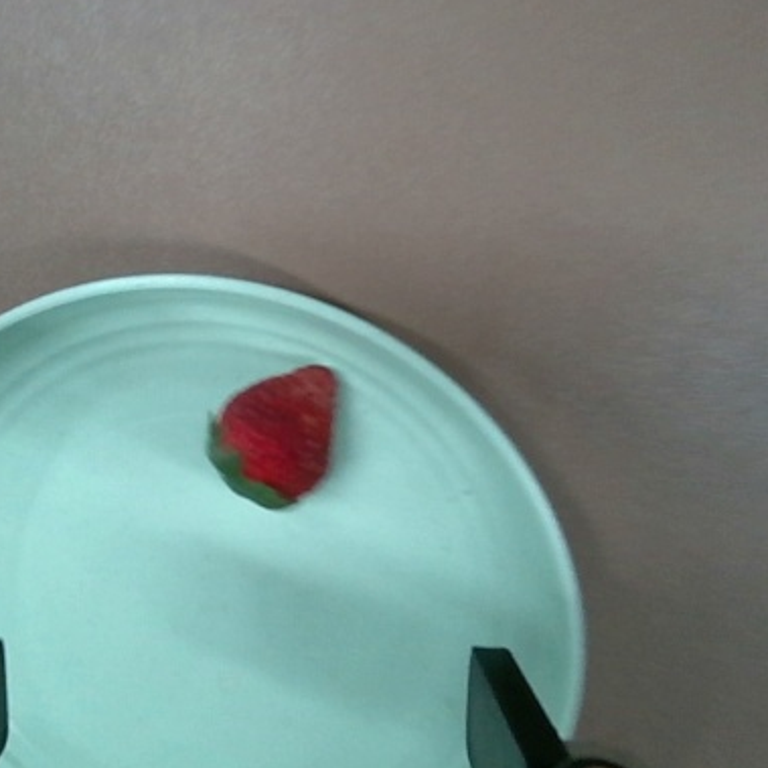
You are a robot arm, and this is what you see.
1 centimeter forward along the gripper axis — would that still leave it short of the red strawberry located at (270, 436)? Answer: Yes.
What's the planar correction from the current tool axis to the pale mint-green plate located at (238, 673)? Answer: Left: 0.005 meters, then down: 0.027 meters.
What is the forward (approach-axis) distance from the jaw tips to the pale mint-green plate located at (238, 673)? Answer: About 0.066 meters.
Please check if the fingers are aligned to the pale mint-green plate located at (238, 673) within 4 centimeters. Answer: Yes.
